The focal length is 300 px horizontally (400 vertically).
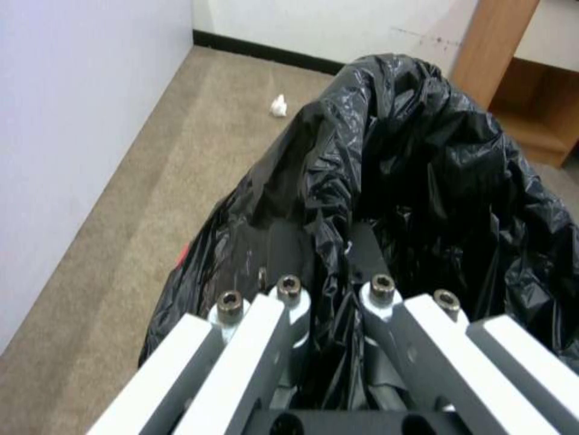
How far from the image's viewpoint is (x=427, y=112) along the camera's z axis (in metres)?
0.17

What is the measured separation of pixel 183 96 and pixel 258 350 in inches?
44.32

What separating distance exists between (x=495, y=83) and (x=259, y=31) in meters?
0.96

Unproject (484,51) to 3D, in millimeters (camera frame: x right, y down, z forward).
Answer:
(757, -469, 1125)

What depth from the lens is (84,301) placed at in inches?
22.73

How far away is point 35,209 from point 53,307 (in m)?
0.14

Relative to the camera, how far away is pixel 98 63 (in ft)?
2.22

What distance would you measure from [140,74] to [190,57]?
0.43 m

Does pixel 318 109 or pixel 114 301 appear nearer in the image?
pixel 318 109

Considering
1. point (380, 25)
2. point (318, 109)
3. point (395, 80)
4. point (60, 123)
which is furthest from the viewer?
point (380, 25)

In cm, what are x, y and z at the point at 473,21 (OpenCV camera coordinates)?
(77.5, -60.2, 122.2)

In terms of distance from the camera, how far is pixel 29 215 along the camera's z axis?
0.52 metres

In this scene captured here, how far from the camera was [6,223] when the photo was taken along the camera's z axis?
1.576 feet

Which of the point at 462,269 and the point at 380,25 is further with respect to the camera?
the point at 380,25

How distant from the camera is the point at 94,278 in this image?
0.61 m

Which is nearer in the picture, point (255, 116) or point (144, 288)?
point (144, 288)

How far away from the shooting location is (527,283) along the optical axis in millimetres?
187

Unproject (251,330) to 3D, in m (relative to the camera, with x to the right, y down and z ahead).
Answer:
(-0.010, 0.023, 0.077)

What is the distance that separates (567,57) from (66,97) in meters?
1.46

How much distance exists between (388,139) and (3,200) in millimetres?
601

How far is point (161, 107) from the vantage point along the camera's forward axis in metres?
1.01

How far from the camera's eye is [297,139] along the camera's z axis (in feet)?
0.49

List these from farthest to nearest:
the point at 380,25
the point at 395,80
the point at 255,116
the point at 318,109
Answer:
the point at 380,25 → the point at 255,116 → the point at 395,80 → the point at 318,109
